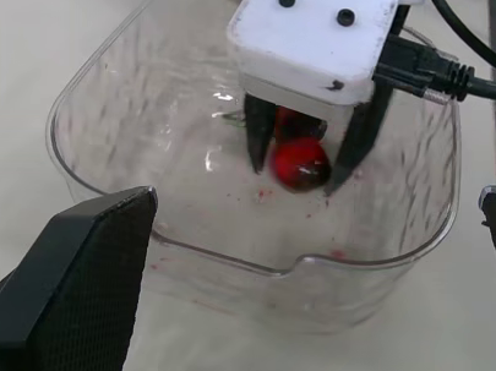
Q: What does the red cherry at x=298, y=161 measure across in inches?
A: 1.2
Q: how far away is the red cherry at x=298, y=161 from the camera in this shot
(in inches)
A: 9.9
